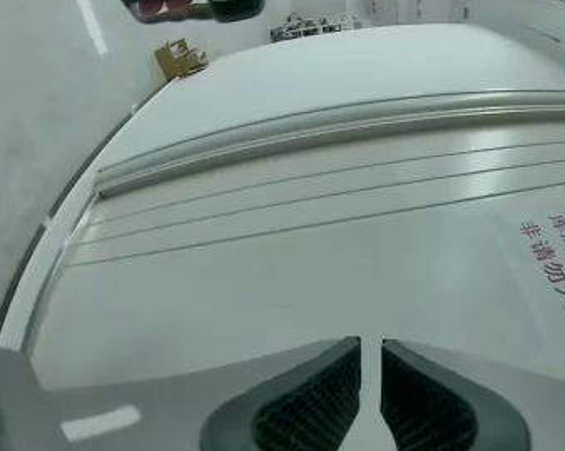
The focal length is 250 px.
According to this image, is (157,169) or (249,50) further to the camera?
(249,50)

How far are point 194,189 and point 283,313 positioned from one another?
475mm

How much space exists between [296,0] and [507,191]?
5906 millimetres

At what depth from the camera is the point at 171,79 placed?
1.705 metres

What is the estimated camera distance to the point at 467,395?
5.1cm

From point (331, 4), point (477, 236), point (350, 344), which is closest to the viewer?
point (350, 344)

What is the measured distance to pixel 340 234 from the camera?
1.555ft

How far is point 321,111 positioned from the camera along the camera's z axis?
689 mm

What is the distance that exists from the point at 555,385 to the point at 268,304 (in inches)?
18.28

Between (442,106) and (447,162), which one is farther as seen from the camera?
(442,106)

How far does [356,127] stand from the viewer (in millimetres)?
631

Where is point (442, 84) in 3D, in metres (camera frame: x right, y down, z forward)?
(0.505, -0.493, 0.660)

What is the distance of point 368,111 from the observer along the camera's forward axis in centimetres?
63.7

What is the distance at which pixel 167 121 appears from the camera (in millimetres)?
1067

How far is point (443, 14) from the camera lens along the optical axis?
7.214ft

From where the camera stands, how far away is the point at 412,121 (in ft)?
1.923

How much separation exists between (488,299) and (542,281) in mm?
110

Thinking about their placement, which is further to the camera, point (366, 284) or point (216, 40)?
point (216, 40)

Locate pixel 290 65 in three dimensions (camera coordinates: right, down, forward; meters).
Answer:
(-0.006, -0.771, 1.135)

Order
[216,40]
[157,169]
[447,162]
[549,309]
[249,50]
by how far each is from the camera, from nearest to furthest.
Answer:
1. [549,309]
2. [447,162]
3. [157,169]
4. [249,50]
5. [216,40]

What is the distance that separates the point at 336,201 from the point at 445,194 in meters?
0.235

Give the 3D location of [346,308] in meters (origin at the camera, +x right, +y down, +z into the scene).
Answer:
(0.096, 0.132, 0.381)

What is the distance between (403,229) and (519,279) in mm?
227
